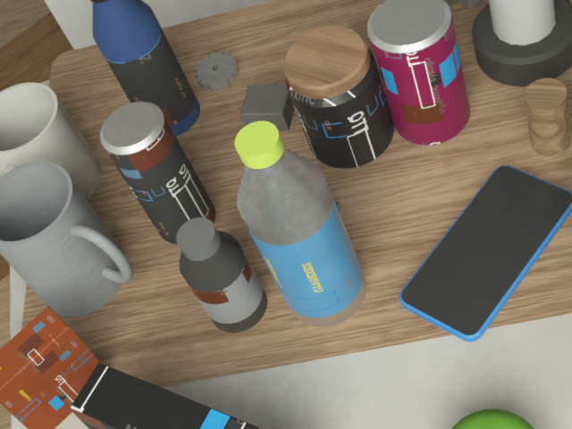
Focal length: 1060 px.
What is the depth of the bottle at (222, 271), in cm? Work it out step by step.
Physical size ≈ 4.8 cm
Endpoints: (191, 290), (246, 258)
Size in pixels = sqrt((246 - 191)^2 + (290 - 258)^2) = 64 px
Depth = focal length * physical size / size in pixels = 1060 * 4.8 / 64 = 79.5 cm
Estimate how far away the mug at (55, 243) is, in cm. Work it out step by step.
Physical size ≈ 13.5 cm
Endpoints: (6, 174), (100, 306)
Size in pixels = sqrt((100 - 6)^2 + (306 - 174)^2) = 162 px
Depth = focal length * physical size / size in pixels = 1060 * 13.5 / 162 = 88.3 cm
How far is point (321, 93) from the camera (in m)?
0.83
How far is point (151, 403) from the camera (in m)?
0.72
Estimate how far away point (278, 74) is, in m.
1.00
